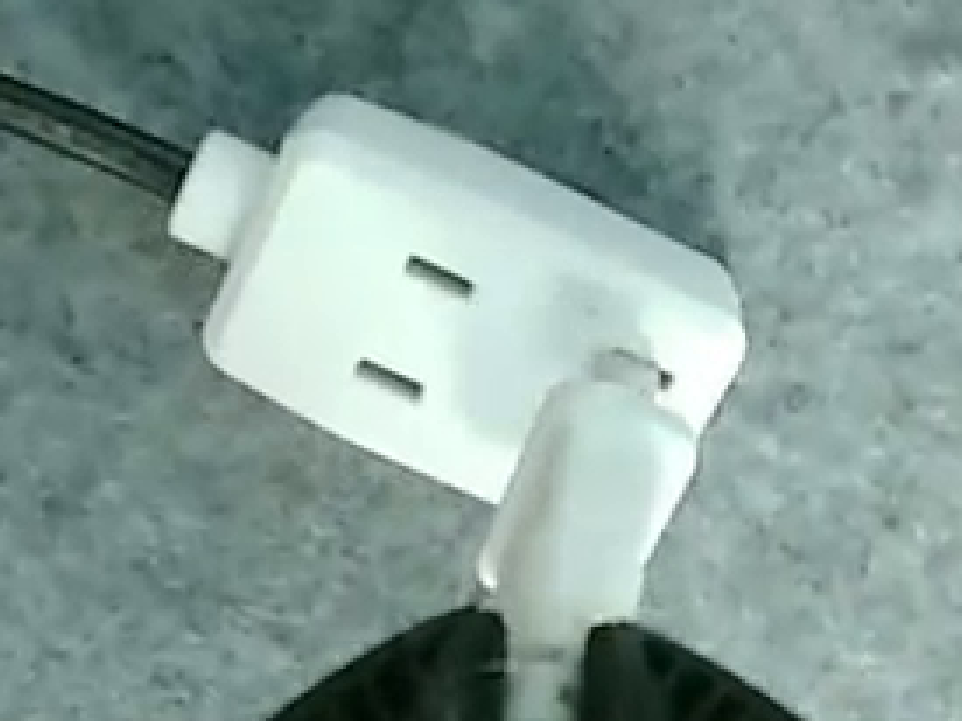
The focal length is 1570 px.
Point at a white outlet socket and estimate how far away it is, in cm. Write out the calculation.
Pixel: (460, 302)
Edge pixels: (378, 452), (513, 163)
Span in pixels = sqrt((513 - 378)^2 + (452 - 163)^2) = 319 px
Actual span ≈ 3.2 cm
Distance = focal length * actual span / span in pixels = 1570 * 3.2 / 319 = 15.7 cm
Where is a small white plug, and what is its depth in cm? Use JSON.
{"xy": [589, 498], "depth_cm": 13.0}
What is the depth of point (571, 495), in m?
0.130
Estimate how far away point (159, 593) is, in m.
0.184
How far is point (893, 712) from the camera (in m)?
0.189
